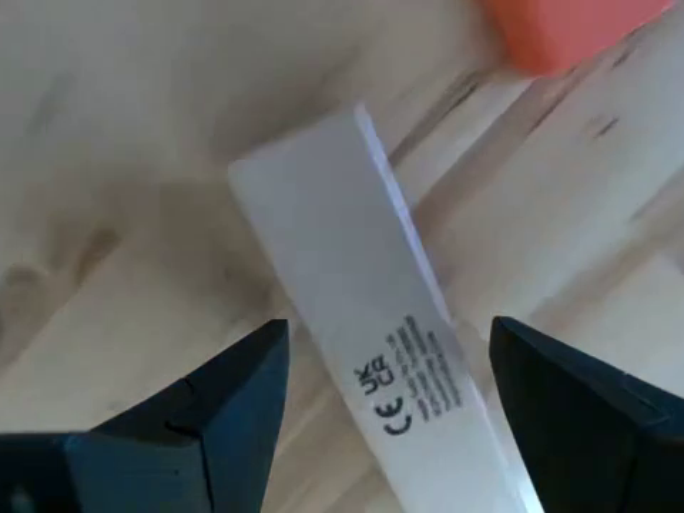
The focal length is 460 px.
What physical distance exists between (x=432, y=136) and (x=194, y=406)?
0.076 meters

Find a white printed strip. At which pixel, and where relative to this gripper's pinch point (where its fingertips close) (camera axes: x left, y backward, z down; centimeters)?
(376, 285), offset (0.5, 0.7, -1.2)

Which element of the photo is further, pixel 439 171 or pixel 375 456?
pixel 375 456

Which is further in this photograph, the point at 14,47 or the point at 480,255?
the point at 480,255

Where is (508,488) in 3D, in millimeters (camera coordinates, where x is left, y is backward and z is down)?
(-46, -127, 65)

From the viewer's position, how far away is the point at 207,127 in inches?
3.91

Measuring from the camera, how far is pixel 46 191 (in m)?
0.099

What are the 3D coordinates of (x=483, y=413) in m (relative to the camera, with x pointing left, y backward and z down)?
(-0.036, -0.116, 0.040)

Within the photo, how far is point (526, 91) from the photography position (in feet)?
0.347

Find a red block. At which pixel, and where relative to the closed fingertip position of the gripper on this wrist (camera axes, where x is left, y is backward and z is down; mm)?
(570, 29), offset (-32, 20, -63)

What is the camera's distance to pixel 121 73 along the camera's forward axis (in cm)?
9.4

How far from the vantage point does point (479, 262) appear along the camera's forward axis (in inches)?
4.58

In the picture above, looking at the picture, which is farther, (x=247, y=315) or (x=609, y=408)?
(x=247, y=315)

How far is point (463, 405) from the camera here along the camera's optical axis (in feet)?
0.374

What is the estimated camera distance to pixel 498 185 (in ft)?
0.365

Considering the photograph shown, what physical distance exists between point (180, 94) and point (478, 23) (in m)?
0.066

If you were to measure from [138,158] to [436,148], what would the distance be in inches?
2.60

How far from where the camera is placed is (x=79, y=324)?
0.108 metres

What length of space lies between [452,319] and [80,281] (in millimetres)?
90
